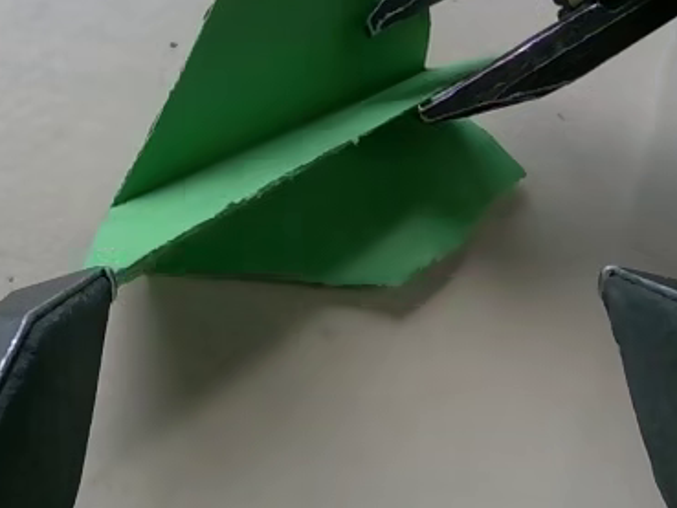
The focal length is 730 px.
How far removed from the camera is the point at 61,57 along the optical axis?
19.1 centimetres

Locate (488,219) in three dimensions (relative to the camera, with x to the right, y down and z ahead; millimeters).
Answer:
(44, -10, 215)

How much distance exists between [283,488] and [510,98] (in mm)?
116

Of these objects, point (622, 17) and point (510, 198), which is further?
point (510, 198)

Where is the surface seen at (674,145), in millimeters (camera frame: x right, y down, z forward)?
(124, -40, 272)

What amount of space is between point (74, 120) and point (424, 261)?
3.87 inches

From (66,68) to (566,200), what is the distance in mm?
154

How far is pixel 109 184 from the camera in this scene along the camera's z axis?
0.571 feet

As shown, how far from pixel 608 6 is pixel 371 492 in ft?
0.450

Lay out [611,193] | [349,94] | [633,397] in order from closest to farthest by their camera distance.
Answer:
[633,397] → [349,94] → [611,193]

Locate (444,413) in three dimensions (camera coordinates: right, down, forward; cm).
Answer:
(2.5, 3.8, 17.3)

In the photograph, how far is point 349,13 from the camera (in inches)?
7.46

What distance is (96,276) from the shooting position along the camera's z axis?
93 millimetres

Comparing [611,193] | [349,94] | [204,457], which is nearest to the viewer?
[204,457]

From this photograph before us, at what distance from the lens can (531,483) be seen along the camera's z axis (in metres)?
0.170

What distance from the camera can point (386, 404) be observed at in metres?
0.168

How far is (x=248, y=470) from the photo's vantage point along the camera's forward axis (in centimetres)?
14.6

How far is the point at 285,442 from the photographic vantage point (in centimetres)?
15.3

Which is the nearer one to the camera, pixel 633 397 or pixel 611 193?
pixel 633 397

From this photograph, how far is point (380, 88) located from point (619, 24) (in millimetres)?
67

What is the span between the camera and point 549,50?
0.627 ft
